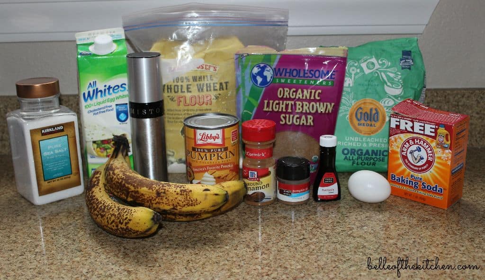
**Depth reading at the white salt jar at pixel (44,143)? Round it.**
approximately 99 cm

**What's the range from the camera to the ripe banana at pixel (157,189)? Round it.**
approximately 91 cm

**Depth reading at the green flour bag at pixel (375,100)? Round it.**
approximately 107 cm

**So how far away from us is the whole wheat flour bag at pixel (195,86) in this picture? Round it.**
approximately 108 cm

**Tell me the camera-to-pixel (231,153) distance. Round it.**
approximately 98 cm

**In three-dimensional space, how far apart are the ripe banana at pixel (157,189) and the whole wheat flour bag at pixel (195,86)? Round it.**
approximately 22 cm

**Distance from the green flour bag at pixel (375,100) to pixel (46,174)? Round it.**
approximately 50 cm

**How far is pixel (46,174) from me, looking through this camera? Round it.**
approximately 101 cm

